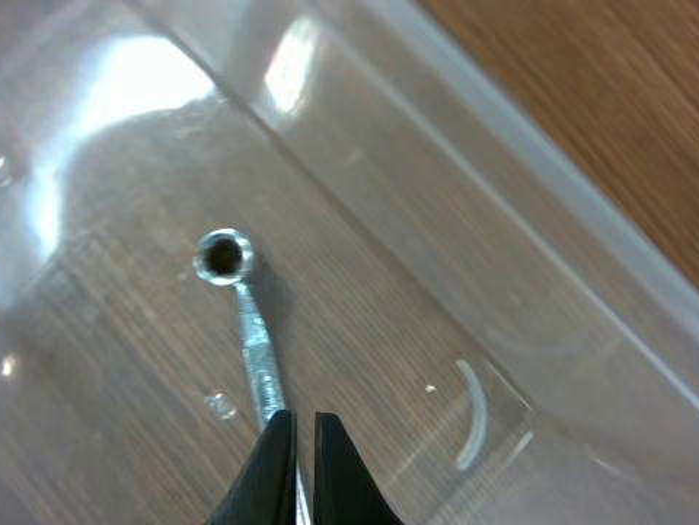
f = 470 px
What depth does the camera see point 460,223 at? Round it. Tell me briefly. Estimated at 18 cm.
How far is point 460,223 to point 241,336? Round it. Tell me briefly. Close to 9 cm.
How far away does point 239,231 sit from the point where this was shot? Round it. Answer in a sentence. It's roughly 17 cm from the lens.
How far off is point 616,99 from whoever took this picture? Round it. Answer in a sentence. It's 19 cm away.
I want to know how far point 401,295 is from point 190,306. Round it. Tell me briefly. About 8 cm apart.
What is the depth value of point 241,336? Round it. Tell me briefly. Roughly 17 cm from the viewpoint.
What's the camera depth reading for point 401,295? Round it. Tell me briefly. 18 cm or so.
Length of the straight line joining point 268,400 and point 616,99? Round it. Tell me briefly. Around 17 cm, point to point.
